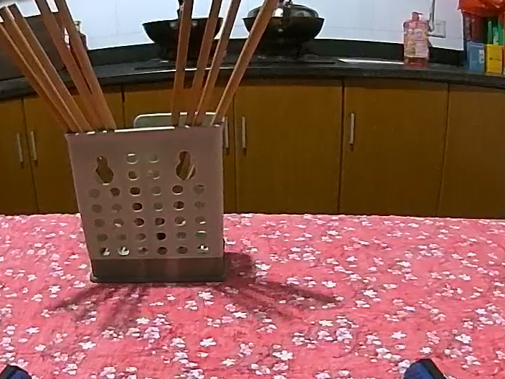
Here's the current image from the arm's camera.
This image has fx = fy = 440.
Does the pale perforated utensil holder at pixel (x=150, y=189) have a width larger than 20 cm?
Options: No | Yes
No
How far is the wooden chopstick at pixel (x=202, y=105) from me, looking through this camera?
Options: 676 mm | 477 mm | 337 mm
337 mm
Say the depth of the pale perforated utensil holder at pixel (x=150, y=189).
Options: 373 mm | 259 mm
373 mm
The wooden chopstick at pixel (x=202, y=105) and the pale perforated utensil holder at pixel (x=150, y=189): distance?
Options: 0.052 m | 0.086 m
0.086 m
